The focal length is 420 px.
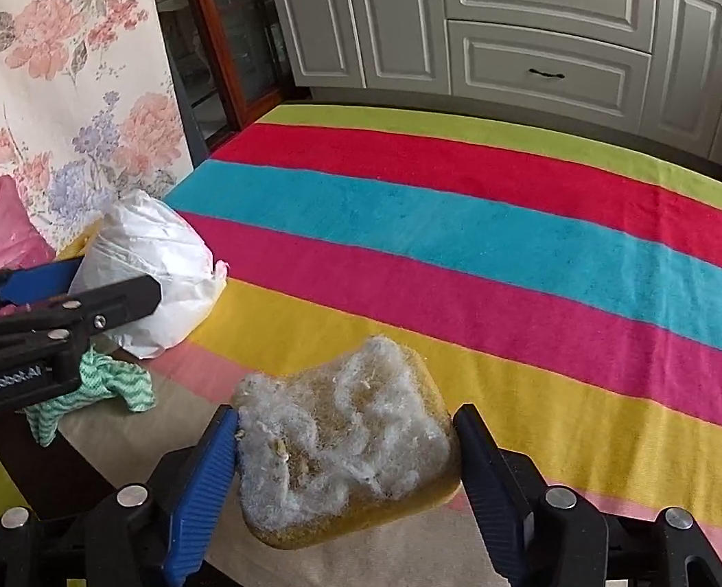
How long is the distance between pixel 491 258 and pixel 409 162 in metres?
0.110

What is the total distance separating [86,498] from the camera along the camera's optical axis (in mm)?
153

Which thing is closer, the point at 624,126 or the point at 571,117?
the point at 624,126

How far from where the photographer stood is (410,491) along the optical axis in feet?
0.324

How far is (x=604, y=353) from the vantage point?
0.551 ft

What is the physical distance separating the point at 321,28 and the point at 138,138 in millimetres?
1379

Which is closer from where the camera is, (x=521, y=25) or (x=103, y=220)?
(x=103, y=220)

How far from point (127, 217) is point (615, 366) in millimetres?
233

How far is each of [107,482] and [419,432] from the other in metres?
0.153

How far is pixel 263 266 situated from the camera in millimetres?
238

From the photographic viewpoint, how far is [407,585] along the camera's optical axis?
0.392ft

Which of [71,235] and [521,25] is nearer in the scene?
[71,235]

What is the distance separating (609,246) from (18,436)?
36.3 cm

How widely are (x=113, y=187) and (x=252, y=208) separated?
0.361m

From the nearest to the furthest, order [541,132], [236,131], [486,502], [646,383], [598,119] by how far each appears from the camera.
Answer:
1. [486,502]
2. [646,383]
3. [541,132]
4. [598,119]
5. [236,131]

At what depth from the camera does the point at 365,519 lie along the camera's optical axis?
3.89 inches

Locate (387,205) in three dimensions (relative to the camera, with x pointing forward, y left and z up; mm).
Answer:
(259, -17, 54)

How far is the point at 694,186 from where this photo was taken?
238 millimetres

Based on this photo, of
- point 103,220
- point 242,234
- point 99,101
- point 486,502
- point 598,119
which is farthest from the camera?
point 598,119

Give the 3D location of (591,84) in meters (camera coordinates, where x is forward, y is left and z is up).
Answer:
(1.191, -0.806, 0.733)

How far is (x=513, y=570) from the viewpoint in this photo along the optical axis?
0.065 meters

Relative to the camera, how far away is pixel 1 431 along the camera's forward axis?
0.601ft

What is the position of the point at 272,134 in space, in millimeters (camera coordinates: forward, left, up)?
(356, 78, 143)
